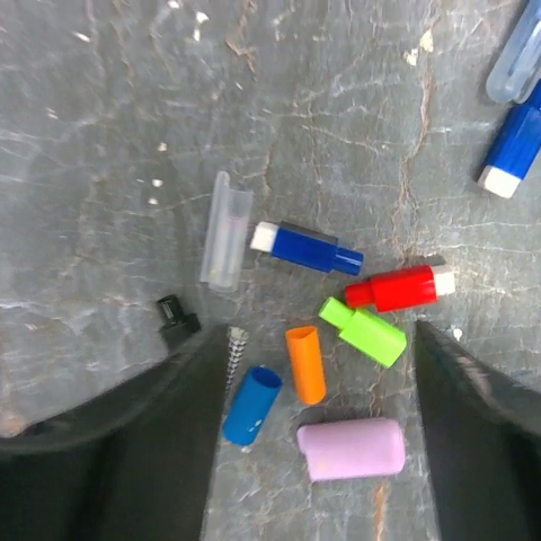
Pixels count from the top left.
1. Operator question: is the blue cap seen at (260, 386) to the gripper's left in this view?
Yes.
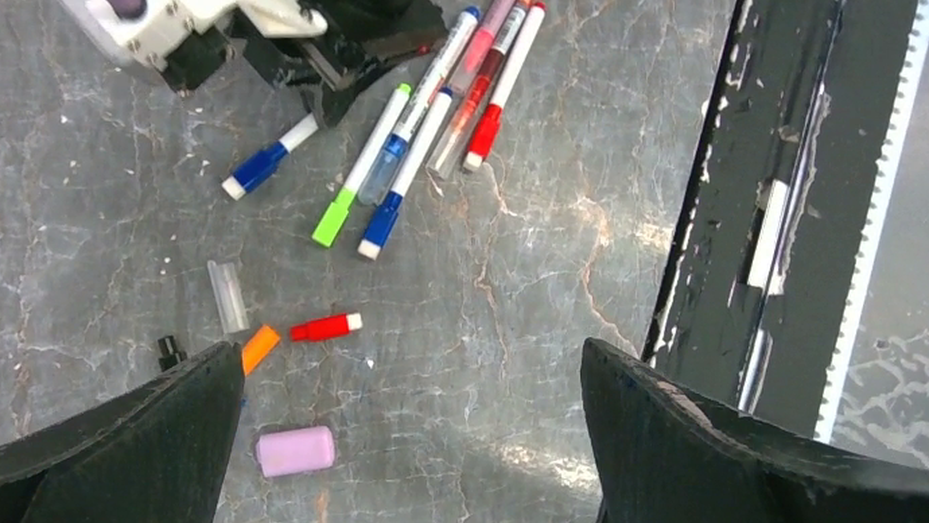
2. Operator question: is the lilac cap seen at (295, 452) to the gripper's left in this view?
Yes.
